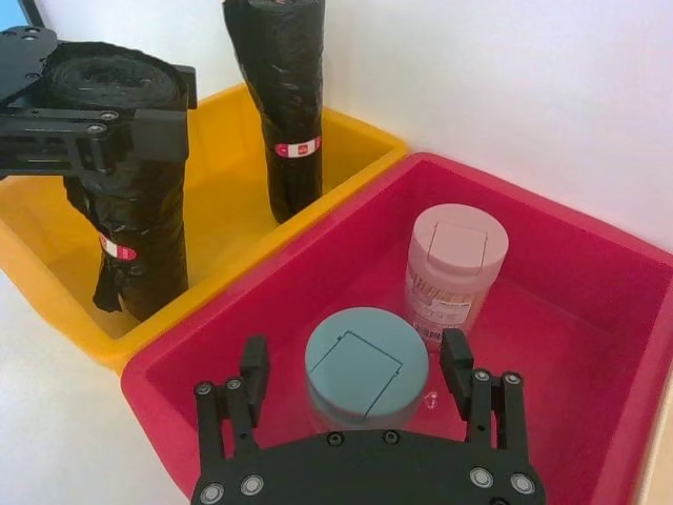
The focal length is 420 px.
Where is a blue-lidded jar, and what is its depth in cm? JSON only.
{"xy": [363, 384], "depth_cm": 14.9}
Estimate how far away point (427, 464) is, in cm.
10.1
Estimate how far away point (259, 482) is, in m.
0.10
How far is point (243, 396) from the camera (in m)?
0.14
